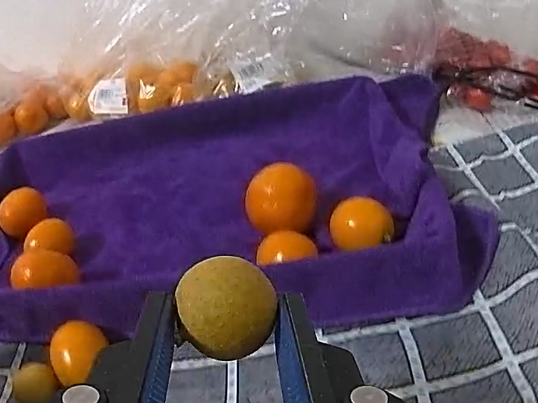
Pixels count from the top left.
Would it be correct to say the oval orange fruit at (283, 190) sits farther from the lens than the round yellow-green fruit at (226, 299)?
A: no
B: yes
B
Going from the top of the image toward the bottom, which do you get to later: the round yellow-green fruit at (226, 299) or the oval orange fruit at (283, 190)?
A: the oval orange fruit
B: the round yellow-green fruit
B
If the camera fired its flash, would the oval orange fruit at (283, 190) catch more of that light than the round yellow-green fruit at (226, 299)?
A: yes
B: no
B
